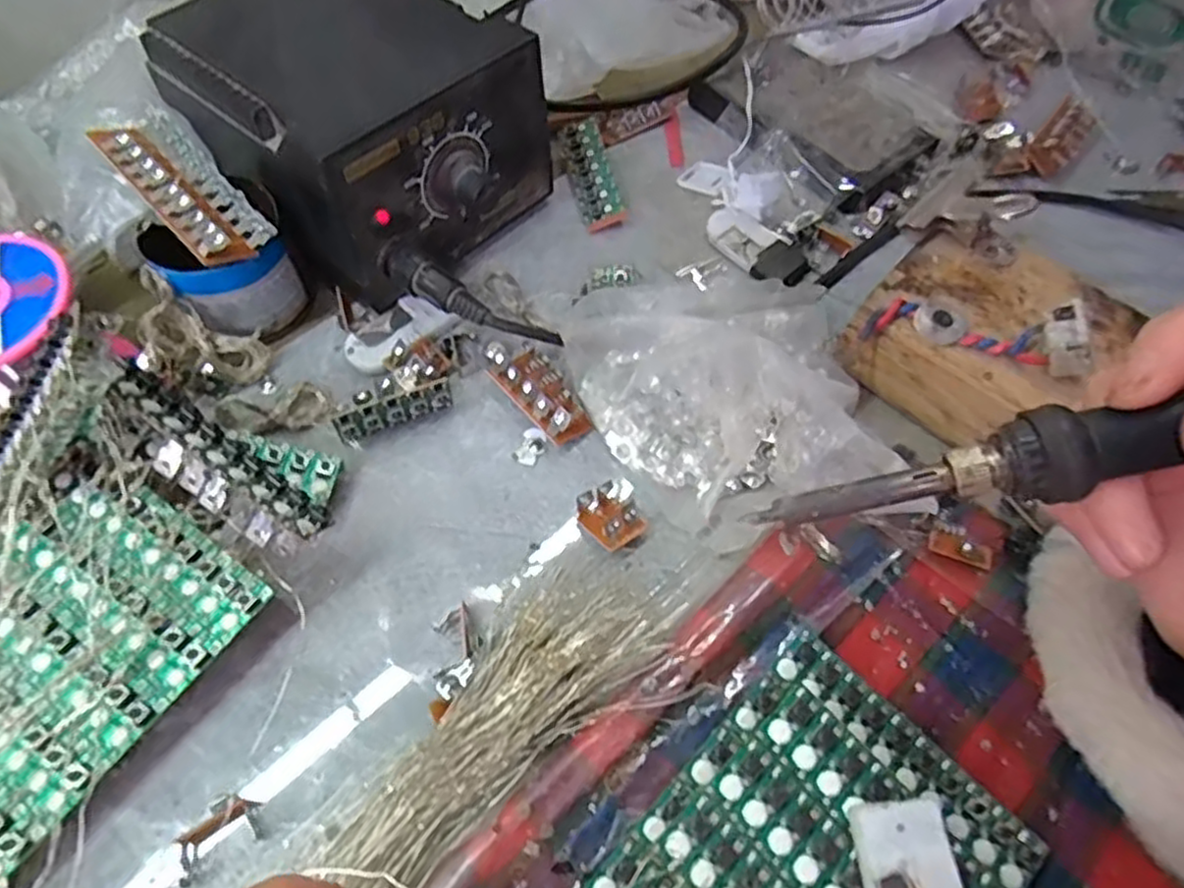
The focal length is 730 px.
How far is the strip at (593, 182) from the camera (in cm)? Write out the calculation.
Edges: (573, 123), (607, 229)
True size ~ 5.7 cm
Apparent size = sqrt((607 - 573)**2 + (229 - 123)**2) = 111 px
Depth = focal length * true size / apparent size = 730 * 5.7 / 111 = 37.5 cm
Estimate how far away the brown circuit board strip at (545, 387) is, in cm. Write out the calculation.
Edges: (493, 342), (580, 438)
True size ~ 5.4 cm
Apparent size = sqrt((580 - 493)**2 + (438 - 342)**2) = 130 px
Depth = focal length * true size / apparent size = 730 * 5.4 / 130 = 30.3 cm
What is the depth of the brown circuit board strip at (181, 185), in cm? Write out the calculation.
Edges: (119, 124), (253, 257)
True size ~ 7.7 cm
Apparent size = sqrt((253 - 119)**2 + (257 - 124)**2) = 189 px
Depth = focal length * true size / apparent size = 730 * 7.7 / 189 = 29.7 cm
